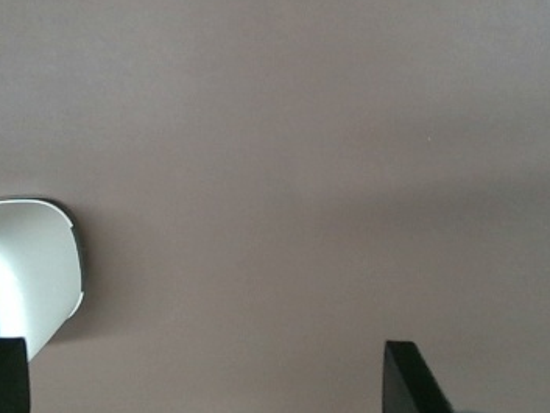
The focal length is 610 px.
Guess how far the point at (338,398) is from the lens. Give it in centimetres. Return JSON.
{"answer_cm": 67.4}
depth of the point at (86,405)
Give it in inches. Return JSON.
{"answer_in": 26.2}
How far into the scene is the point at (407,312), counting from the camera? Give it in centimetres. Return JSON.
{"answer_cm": 66.1}
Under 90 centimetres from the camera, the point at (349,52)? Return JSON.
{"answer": true}
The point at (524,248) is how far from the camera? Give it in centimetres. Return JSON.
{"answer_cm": 65.4}
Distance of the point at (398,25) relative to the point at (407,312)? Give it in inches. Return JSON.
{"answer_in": 11.8}
